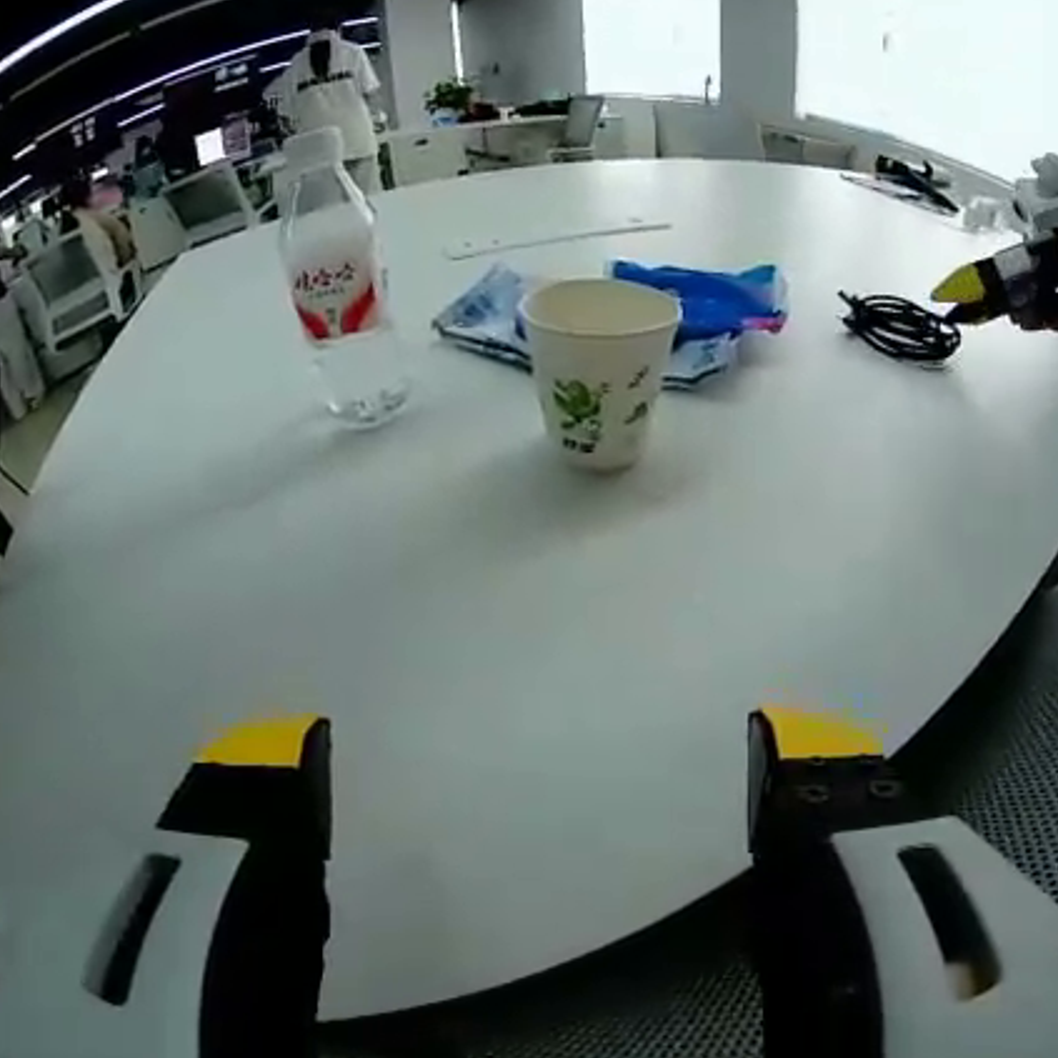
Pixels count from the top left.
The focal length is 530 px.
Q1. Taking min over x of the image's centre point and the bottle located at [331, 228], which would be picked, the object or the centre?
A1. The object

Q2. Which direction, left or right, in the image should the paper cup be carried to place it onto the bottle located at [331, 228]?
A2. Left

